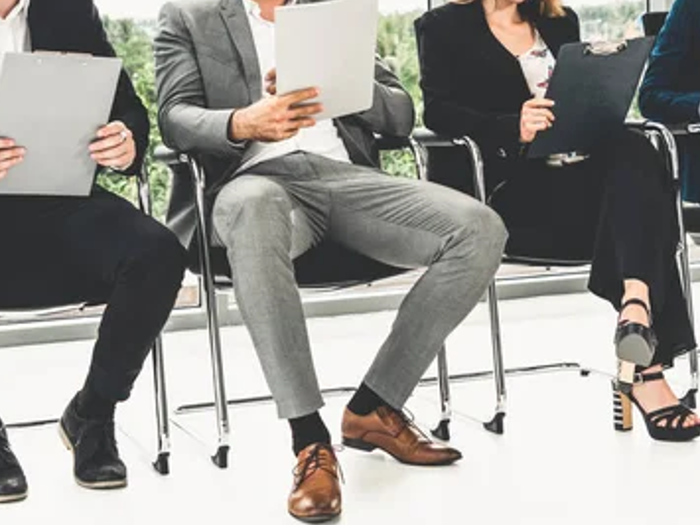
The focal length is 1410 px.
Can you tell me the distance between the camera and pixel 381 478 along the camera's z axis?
2.73m

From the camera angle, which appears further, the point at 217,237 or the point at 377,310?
the point at 377,310

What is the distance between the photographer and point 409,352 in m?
2.75

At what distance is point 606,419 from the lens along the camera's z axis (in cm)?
317

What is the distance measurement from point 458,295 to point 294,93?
1.66 feet

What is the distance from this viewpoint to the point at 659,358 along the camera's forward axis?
2936mm

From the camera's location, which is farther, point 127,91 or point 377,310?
point 377,310

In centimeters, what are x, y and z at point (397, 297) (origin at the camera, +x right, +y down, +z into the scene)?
(17, 12, 498)

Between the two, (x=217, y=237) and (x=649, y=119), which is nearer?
(x=217, y=237)

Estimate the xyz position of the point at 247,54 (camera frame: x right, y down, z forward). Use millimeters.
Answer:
(-211, -428, 2892)

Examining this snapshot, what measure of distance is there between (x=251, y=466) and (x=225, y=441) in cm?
7

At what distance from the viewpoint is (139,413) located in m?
3.43

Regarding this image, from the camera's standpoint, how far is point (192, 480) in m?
2.77

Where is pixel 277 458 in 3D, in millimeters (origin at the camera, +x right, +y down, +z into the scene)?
(-152, 408, 2920)

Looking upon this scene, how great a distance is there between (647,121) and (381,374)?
37.9 inches

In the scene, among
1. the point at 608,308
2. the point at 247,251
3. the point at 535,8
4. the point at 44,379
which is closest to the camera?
the point at 247,251

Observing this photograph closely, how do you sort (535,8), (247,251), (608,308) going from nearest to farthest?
(247,251)
(535,8)
(608,308)

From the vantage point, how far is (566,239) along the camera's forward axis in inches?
118

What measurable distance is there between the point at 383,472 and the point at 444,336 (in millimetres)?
294

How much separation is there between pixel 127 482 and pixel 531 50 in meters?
1.34

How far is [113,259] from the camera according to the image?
2623 millimetres

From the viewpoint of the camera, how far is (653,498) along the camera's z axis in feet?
8.34

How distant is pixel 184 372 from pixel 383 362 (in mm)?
1347
